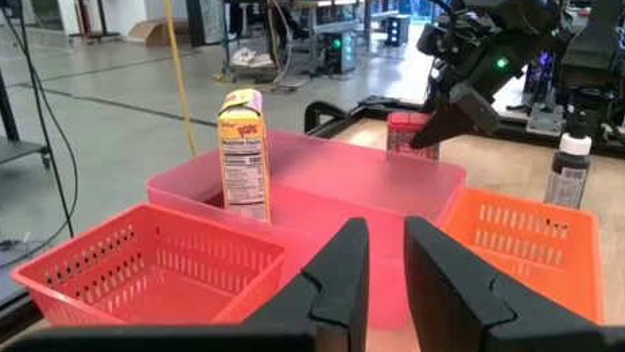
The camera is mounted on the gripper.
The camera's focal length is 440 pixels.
more remote of the surface at (205,53) and the surface at (465,65): the surface at (205,53)
real distance the surface at (152,194) to the surface at (205,53): 5929 millimetres
foreground pick, the surface at (520,159) vs the surface at (435,251): the surface at (435,251)
the surface at (152,194) depth: 381 millimetres
range the surface at (520,159) to the surface at (435,251): 588 millimetres
depth at the surface at (496,255): 399 millimetres
